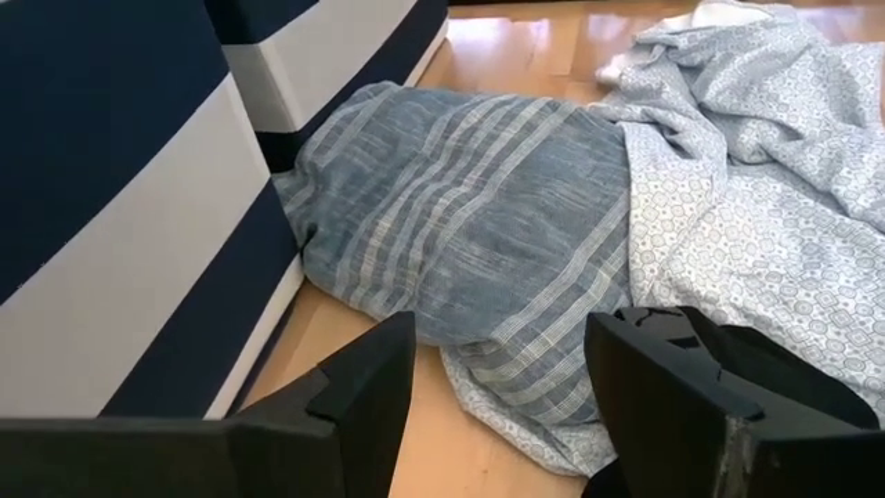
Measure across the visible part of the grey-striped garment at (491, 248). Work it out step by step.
Actual span ≈ 17.3 cm
Edges: (419, 337), (598, 118)
Apparent span = sqrt((598 - 419)^2 + (337 - 118)^2) = 283 px
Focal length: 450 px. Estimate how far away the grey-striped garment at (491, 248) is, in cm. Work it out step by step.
Distance from the camera = focal length * actual span / apparent span = 450 * 17.3 / 283 = 27.5 cm
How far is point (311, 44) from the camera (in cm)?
29.9
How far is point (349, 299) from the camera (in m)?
0.291
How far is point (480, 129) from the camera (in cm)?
28.4
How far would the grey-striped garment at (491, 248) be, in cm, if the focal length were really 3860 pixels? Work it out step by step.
Distance from the camera = focal length * actual span / apparent span = 3860 * 17.3 / 283 = 236.0 cm
